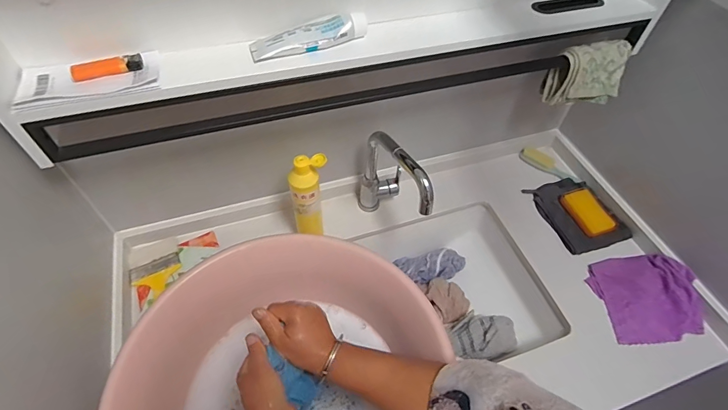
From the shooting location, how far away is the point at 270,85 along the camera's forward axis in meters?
0.547

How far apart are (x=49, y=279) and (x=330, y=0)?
581mm

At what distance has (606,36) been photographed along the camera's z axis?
2.518ft

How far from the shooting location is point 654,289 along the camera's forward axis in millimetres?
766

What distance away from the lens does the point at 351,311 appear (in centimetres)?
67.6

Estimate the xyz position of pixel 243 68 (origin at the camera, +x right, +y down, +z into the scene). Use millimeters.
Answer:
(-161, -182, 530)

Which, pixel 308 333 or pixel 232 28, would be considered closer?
pixel 308 333

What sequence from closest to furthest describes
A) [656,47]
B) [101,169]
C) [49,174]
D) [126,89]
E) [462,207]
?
1. [126,89]
2. [49,174]
3. [656,47]
4. [101,169]
5. [462,207]

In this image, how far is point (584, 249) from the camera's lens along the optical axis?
2.671 ft

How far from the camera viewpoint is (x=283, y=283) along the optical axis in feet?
2.181

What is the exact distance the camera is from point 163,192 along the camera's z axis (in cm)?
85.5

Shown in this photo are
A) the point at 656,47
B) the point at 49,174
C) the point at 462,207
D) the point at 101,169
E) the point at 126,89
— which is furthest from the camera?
the point at 462,207

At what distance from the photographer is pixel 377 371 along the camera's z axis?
1.567 ft

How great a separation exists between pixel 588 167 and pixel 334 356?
76.0 centimetres

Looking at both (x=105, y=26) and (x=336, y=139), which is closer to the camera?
(x=105, y=26)

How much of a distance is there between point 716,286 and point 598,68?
0.483 meters

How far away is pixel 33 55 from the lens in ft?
1.638

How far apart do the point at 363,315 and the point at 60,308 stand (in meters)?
0.447

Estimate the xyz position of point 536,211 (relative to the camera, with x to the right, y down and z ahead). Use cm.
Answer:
(39.1, 1.5, 89.9)

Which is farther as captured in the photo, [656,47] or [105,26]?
[656,47]

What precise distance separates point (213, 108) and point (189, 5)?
0.156 meters

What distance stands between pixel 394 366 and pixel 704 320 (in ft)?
2.129

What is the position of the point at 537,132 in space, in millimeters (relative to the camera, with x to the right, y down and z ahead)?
(448, -186, 1026)
